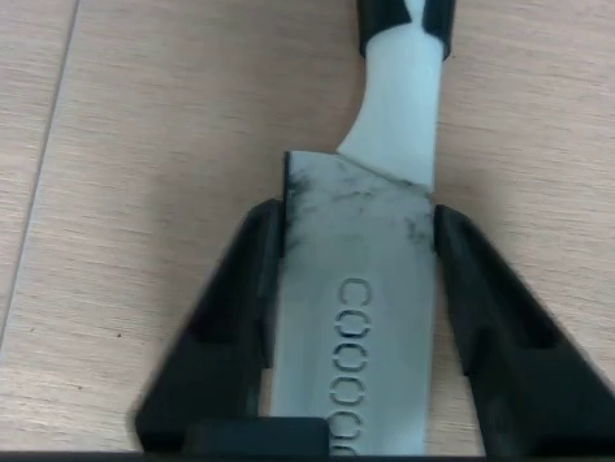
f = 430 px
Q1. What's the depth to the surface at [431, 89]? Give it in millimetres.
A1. 125 mm.

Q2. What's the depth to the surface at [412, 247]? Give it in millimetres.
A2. 117 mm.

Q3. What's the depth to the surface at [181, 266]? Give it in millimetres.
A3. 134 mm.

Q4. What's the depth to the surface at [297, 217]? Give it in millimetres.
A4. 119 mm.

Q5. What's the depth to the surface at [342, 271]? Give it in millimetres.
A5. 115 mm.

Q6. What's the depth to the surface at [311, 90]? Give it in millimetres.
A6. 142 mm.

